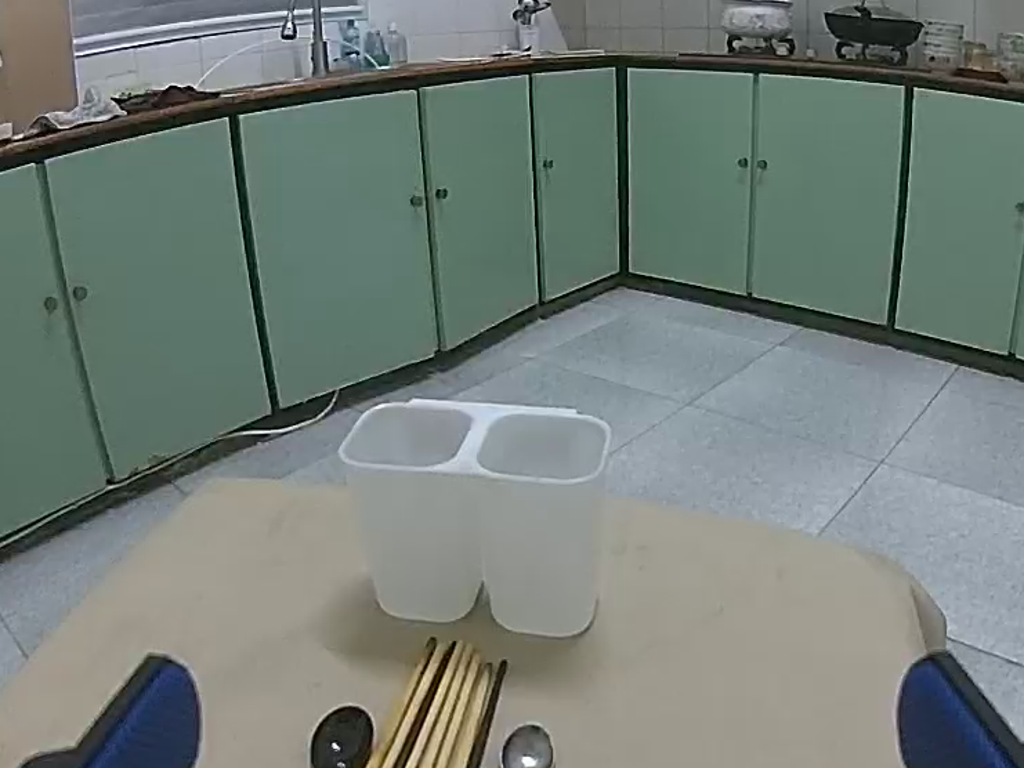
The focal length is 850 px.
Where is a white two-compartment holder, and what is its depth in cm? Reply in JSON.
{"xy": [466, 493], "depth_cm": 46.8}
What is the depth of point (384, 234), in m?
1.970
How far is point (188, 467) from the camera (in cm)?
177.3
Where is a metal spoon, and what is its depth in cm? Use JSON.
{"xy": [528, 756], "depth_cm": 42.1}
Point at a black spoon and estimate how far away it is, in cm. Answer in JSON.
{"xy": [343, 736], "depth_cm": 42.7}
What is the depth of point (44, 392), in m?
1.439
